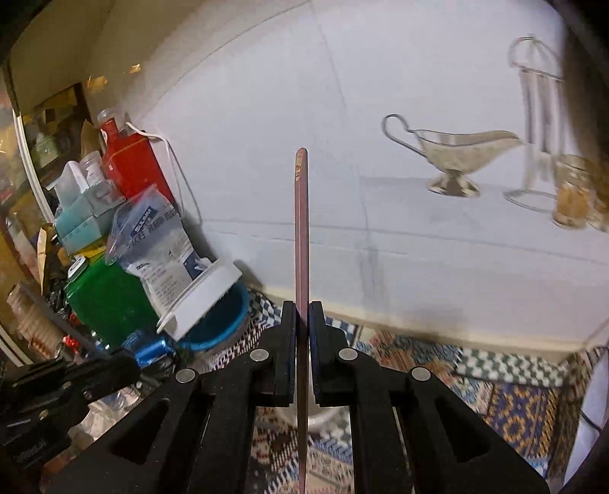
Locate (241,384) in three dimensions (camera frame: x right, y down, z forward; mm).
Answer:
(-17, 40, 60)

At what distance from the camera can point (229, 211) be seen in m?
0.388

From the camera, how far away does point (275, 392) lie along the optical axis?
60 mm

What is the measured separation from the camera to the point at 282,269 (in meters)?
0.412

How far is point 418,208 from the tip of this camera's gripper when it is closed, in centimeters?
16.8

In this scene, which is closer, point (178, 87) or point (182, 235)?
point (178, 87)

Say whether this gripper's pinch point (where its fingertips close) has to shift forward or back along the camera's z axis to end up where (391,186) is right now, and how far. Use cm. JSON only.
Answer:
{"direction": "forward", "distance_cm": 8.8}

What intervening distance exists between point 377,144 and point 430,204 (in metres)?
0.079

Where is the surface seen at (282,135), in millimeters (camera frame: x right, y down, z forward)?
(-18, -132, 244)

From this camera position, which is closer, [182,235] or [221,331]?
[221,331]

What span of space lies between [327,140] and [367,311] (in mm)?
261

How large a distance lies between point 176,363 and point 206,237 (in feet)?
0.911

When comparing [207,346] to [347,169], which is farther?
[207,346]

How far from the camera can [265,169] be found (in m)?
0.289

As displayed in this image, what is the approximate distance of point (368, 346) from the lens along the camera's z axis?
1.133 feet

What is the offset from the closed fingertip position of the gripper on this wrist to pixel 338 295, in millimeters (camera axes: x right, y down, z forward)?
(63, 35, 243)

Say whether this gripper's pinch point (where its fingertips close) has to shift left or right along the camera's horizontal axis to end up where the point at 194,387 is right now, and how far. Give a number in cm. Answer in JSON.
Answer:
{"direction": "left", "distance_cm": 3.2}

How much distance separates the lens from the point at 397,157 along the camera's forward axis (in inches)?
7.70

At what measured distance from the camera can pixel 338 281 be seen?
35.2cm

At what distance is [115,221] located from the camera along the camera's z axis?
330 mm

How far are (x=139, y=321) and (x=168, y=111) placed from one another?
0.413 m

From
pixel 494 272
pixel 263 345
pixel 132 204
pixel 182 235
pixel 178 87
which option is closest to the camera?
pixel 263 345

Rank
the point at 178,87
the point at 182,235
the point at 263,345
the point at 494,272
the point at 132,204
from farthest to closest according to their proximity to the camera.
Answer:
the point at 182,235, the point at 132,204, the point at 178,87, the point at 494,272, the point at 263,345

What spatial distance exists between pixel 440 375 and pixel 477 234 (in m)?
0.218

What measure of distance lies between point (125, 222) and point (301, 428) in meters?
0.418

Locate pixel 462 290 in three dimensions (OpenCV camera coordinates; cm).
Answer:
(20.5, 5.0, 23.8)

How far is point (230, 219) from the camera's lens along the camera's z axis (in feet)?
1.321
